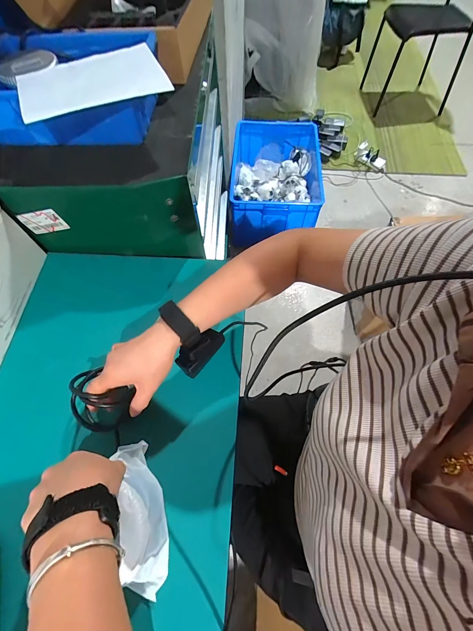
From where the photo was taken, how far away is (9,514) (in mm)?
365

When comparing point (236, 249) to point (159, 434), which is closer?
point (159, 434)

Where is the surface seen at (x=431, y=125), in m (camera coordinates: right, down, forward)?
(1.233, -1.204, 1.786)

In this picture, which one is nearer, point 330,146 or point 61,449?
point 61,449

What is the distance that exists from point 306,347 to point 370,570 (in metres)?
1.074

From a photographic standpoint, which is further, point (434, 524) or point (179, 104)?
point (179, 104)

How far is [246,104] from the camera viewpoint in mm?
2084

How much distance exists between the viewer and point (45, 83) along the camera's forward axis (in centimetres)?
42.3

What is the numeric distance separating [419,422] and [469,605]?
0.319 feet

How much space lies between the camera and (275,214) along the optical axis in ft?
4.217

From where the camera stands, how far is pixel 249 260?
36.7 cm

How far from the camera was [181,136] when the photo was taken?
481 millimetres

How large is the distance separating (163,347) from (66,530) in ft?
0.601

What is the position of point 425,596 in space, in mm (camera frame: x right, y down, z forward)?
(112, 167, 168)

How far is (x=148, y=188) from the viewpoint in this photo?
0.433 meters

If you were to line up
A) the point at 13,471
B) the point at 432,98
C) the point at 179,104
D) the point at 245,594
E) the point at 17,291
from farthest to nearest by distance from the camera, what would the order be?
the point at 432,98, the point at 245,594, the point at 179,104, the point at 17,291, the point at 13,471

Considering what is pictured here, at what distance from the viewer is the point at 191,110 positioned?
543mm

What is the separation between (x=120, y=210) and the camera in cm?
47.3

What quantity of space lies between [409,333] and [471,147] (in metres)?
2.130

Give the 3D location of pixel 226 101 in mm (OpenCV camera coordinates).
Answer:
(-44, -932, 1232)

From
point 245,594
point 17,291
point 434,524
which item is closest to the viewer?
point 434,524

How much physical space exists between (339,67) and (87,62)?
2.466 metres

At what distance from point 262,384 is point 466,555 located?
1.045 metres
